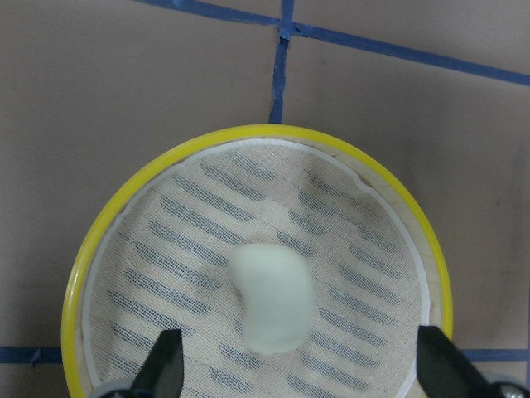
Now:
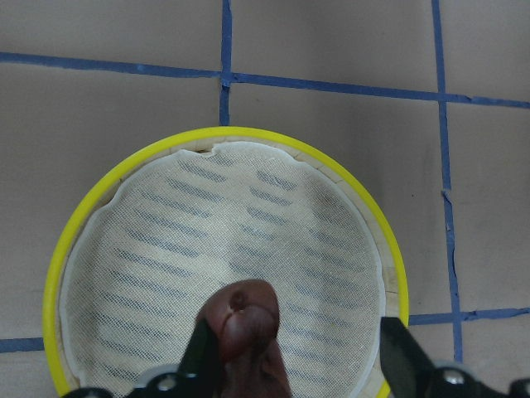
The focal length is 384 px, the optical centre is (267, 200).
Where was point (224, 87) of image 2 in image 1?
[282, 40]
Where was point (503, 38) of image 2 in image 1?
out of view
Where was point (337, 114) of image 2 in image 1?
[418, 92]
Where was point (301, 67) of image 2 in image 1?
[380, 25]
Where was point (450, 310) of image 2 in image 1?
[525, 346]
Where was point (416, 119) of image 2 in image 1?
[510, 109]
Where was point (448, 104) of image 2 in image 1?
out of view
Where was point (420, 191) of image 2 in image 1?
[506, 198]
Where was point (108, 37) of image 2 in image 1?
out of view
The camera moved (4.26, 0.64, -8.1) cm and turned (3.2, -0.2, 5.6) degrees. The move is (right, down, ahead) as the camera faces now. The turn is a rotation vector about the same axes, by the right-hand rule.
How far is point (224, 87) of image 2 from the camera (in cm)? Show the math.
Match in image 1: (282, 40)
Lens distortion: small
With the camera's turn undone = (282, 40) rotated by (-3.2, 0.2, -5.6) degrees = (269, 64)
Parallax in x = 269 - 224 = 45 px
Pixels from centre = 269 - 267 = 2 px
Depth = (focal length * move right - pixels from centre * move ahead) / parallax = (384 * 4.26 - 2 * (-8.1)) / 45 = (1635.84 - (-16.2)) / 45 = 1652.04 / 45 = 36.7 cm
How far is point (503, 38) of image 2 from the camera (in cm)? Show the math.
Match in image 1: out of view, so can't triangulate
Depth by eye: about 45.8 cm
